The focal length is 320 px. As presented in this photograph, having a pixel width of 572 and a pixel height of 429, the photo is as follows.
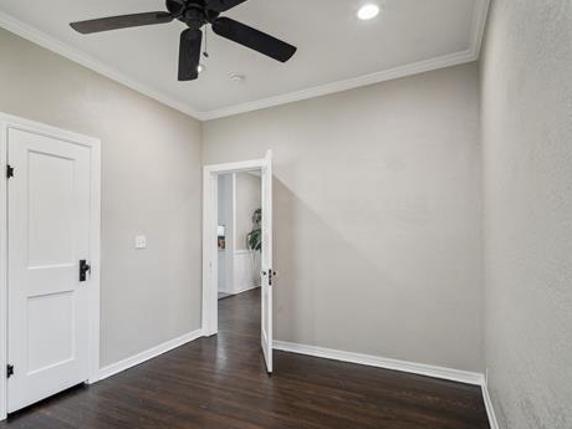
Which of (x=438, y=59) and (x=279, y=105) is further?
(x=279, y=105)

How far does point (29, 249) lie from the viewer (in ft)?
7.54

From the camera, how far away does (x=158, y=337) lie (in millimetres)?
3436

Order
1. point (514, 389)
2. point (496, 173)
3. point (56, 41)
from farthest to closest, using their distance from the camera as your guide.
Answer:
point (56, 41)
point (496, 173)
point (514, 389)

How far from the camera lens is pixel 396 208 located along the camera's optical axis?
326cm

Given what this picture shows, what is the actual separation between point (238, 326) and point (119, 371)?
6.03 feet

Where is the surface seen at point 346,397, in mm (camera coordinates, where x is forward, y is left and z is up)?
(2610, -476, -1493)

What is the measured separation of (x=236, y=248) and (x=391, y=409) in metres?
5.04

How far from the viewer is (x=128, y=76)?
317 centimetres

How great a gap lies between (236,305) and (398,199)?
3805 millimetres

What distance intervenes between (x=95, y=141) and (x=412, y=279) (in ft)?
10.7

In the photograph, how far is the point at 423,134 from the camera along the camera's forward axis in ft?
10.5

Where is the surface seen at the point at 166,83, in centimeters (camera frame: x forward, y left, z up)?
(337, 130, 139)

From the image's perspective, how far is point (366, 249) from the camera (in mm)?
3348

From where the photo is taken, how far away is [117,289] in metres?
3.01

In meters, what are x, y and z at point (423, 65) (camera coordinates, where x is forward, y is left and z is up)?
(3.18, -1.25, 1.38)

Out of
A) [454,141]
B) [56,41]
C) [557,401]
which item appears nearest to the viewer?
[557,401]

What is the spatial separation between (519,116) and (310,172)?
226 cm

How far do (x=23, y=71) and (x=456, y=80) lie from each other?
364 centimetres

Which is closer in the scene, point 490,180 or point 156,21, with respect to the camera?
point 156,21

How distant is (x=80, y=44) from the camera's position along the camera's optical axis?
8.54 ft

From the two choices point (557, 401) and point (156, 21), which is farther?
point (156, 21)

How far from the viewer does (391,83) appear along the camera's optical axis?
3352 mm
